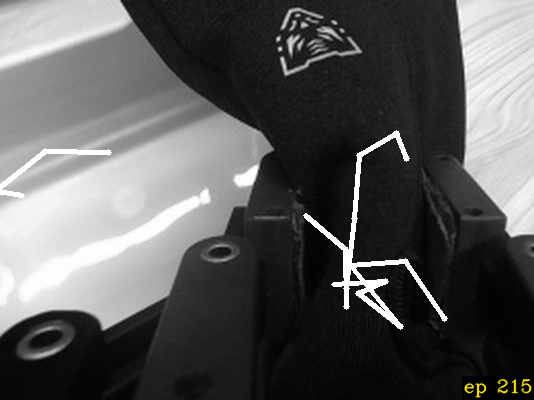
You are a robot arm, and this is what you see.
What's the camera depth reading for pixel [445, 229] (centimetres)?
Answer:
I'd estimate 8.2 cm.
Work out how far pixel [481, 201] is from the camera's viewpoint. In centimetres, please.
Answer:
It's roughly 8.2 cm from the lens.
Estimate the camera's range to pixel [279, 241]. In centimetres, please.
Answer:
Approximately 8.4 cm.
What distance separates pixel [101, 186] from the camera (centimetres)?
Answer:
Maybe 23.6 cm.
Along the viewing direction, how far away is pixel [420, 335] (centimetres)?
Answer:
8.5 cm from the camera.
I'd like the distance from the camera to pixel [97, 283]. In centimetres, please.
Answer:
22.0 cm.
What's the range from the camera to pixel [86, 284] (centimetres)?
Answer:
Approximately 22.0 cm.
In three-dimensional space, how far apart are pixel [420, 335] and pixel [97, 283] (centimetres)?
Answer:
Somewhere around 17.4 cm.
